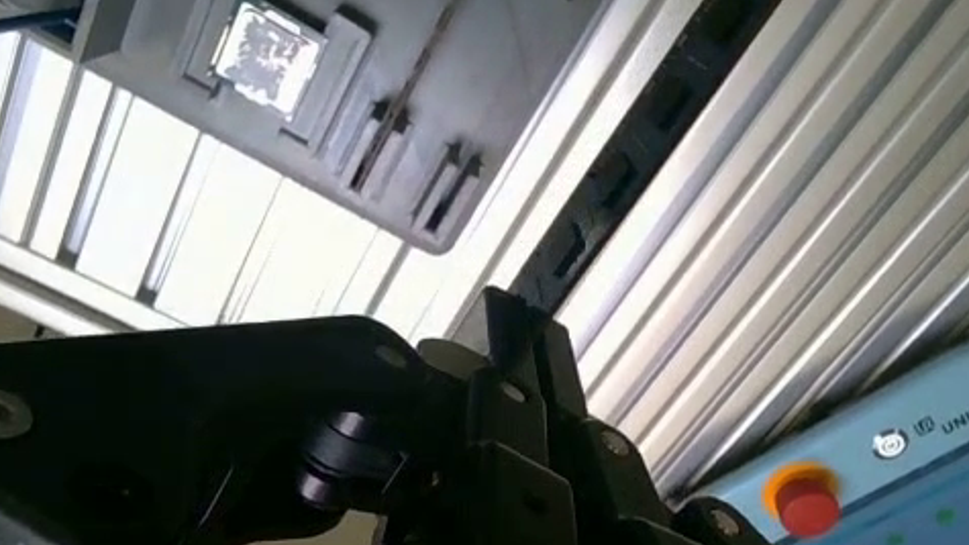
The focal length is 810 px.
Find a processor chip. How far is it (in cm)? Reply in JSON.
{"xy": [268, 56], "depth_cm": 31.7}
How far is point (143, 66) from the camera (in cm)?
33.0
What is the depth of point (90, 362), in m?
0.083
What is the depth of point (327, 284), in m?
0.388
